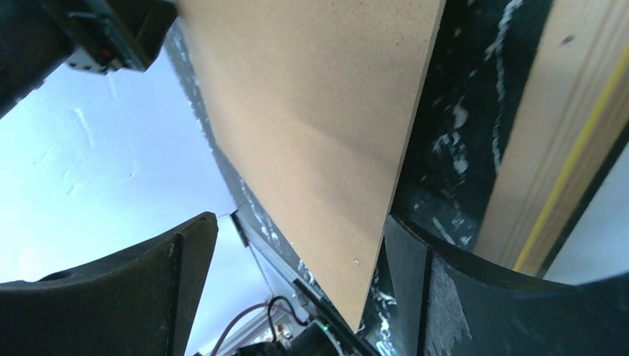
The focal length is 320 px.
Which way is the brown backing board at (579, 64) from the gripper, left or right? Right.
